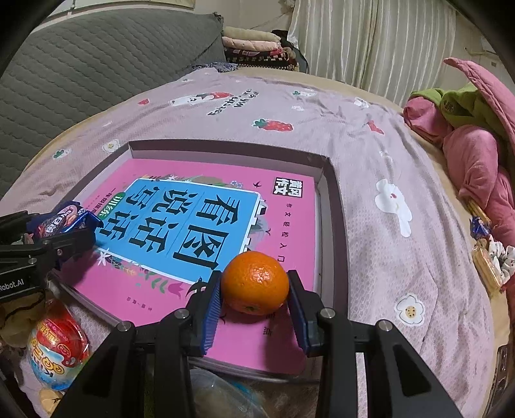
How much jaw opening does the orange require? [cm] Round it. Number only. 4
